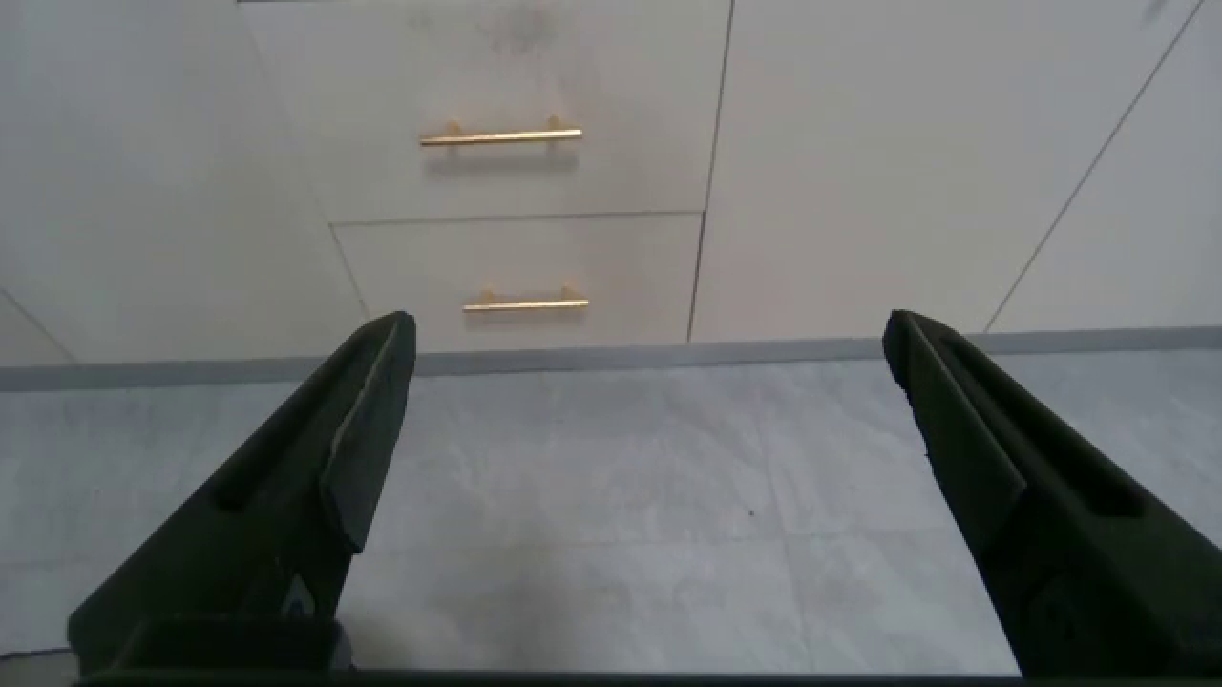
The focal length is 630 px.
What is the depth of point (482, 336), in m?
0.85
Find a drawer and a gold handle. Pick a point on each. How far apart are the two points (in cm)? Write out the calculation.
Drawer: pixel (388, 67), depth ≈ 55.7 cm
Gold handle: pixel (558, 132), depth ≈ 59.7 cm
Gap across the image ≈ 15.5 cm
Depth gap = 59.7 − 55.7 = 4.0 cm
Straight-line distance = √(gap across the image² + depth gap²) = √(15.5² + 4.0²) = 16.0 cm
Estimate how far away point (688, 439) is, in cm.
86.8
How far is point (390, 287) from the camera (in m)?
0.77
